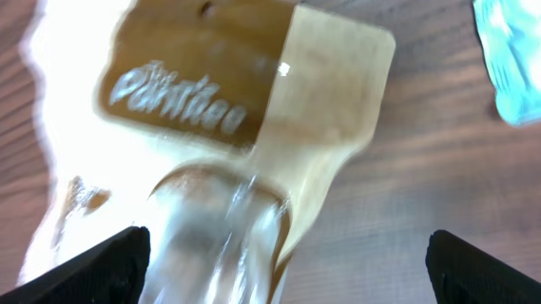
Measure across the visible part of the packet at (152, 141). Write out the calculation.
Physical span ≈ 16.4 cm
Endpoints: (35, 118), (332, 177)
Apparent span = sqrt((332 - 35)^2 + (177 - 118)^2) = 303 px
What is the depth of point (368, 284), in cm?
16.6
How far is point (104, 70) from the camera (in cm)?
15.3
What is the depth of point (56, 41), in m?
0.155
